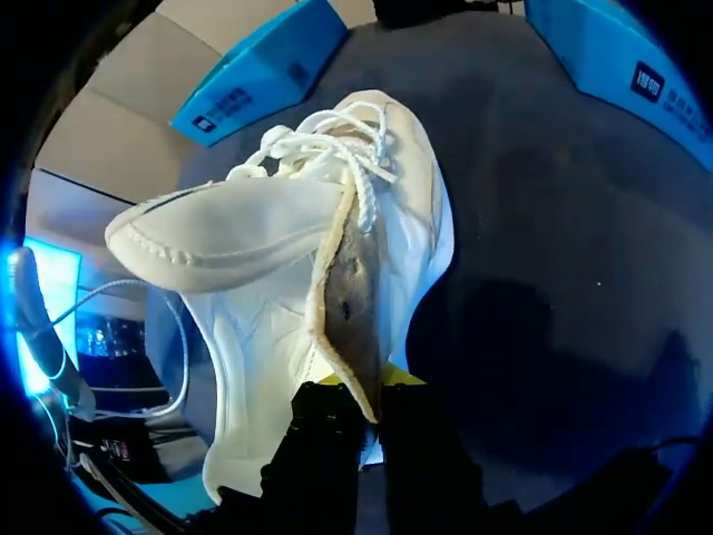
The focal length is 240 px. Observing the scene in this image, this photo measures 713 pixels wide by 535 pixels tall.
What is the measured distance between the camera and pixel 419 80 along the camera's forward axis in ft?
0.714

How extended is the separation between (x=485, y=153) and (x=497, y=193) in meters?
0.044

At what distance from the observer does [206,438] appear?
0.273 meters

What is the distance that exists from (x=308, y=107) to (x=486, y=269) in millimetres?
340

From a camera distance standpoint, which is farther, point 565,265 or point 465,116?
point 465,116

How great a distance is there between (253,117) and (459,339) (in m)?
0.490

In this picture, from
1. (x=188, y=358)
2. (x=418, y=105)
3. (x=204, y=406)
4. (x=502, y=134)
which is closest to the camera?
(x=502, y=134)

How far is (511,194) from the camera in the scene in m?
0.161

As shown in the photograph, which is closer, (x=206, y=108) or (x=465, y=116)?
(x=465, y=116)

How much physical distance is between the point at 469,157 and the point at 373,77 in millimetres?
208

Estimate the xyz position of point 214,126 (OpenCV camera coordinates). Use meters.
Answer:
(-0.347, -0.325, 0.351)

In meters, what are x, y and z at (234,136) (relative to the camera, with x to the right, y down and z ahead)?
(-0.297, -0.297, 0.377)

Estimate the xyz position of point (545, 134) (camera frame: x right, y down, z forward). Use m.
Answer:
(0.169, -0.137, 0.151)

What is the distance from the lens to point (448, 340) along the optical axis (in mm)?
165

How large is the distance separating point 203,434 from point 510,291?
1.741 ft

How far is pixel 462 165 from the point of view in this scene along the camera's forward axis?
0.182 m

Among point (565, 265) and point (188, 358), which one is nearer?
point (565, 265)

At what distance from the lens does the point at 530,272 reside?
148mm

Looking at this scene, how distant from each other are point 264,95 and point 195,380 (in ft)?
1.661

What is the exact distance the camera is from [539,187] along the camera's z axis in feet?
0.497

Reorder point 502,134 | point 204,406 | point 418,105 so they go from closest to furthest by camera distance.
point 502,134 < point 418,105 < point 204,406

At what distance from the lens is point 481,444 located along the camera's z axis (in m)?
0.136

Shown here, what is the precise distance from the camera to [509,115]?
0.552ft
